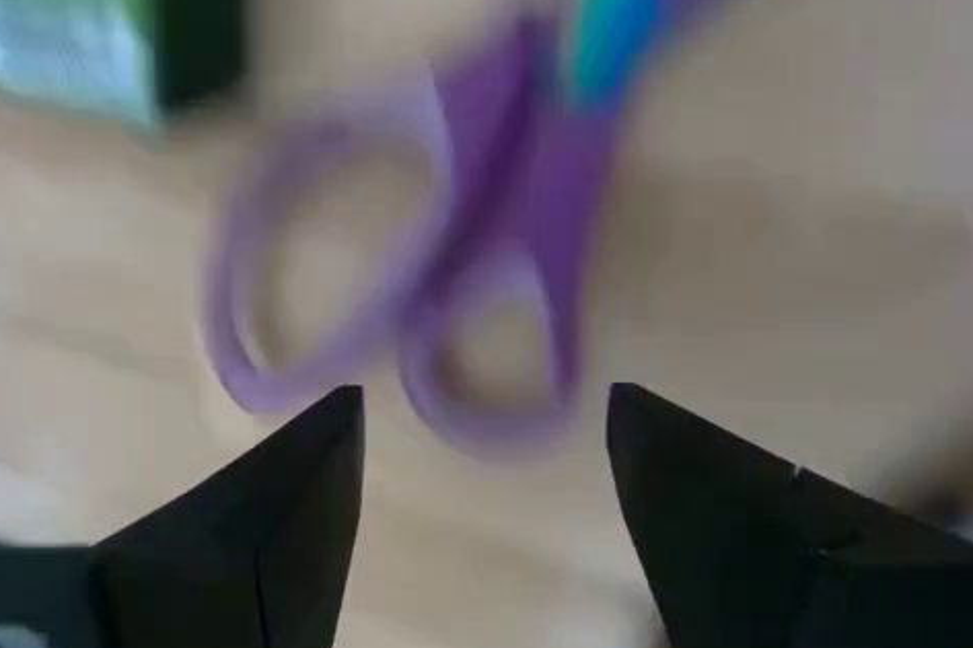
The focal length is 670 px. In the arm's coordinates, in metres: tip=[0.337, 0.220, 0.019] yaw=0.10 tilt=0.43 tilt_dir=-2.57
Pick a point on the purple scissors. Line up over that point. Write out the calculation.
Purple scissors: at (439, 249)
Going straight down, the gripper lands at: (521, 334)
Error right in the image ≈ -0.014 m
Error up in the image ≈ 0.019 m
Image right, in the arm's axes = (cos(yaw), sin(yaw)) = (cos(0.10), sin(0.10)) = (0.995, 0.100)
Image up, in the arm's axes = (-sin(yaw), cos(yaw)) = (-0.100, 0.995)
Move = error right × image right + error up × image up = -0.014 × (0.995, 0.100) + 0.019 × (-0.100, 0.995) = (-0.016, 0.018) m
New position = tip + move = (0.337, 0.220) + (-0.016, 0.018) = (0.321, 0.238) m
Length of the move = √((-0.016)² + 0.018²) = 0.024 m
Lined up already (within 0.02 m)? 0.024 ≥ 0.02, so no
